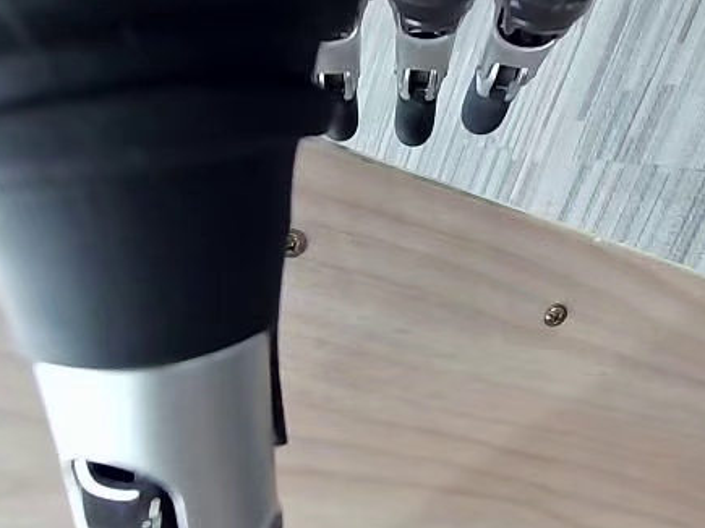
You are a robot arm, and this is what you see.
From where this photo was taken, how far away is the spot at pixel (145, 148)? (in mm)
52 mm
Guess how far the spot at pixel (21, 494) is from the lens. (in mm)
253 mm
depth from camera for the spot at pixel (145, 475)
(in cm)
6.2 cm
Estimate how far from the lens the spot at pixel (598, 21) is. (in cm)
107.1 cm
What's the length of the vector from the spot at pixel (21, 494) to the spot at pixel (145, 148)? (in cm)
28.6 cm
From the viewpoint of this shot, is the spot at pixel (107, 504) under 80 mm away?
yep
